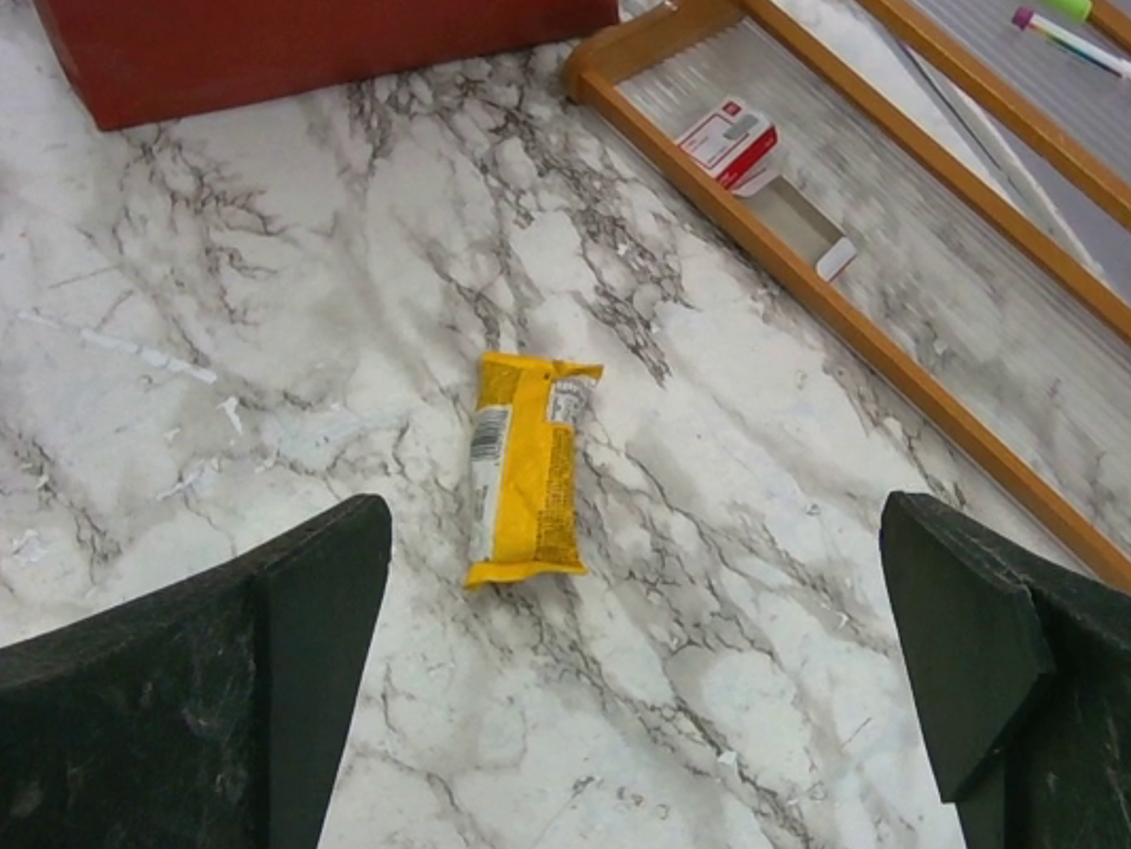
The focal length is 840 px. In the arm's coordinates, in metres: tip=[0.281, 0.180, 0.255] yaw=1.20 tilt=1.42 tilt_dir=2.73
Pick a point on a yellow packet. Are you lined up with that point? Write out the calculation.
Yellow packet: at (530, 401)
Going straight down, the gripper lands at: (495, 730)
Error right in the picture ≈ -0.001 m
Error up in the picture ≈ 0.142 m
Picture right, in the arm's axes = (cos(yaw), sin(yaw)) = (cos(1.20), sin(1.20)) = (0.362, 0.932)
Picture up, in the arm's axes = (-sin(yaw), cos(yaw)) = (-0.932, 0.362)
Move = error right × picture right + error up × picture up = -0.001 × (0.362, 0.932) + 0.142 × (-0.932, 0.362) = (-0.133, 0.050) m
Goal = tip + move = (0.281, 0.180) + (-0.133, 0.050) = (0.148, 0.230) m
Distance to move = √((-0.133)² + 0.050²) = 0.142 m
Lined up (within 0.02 m)? 0.142 ≥ 0.02, so no
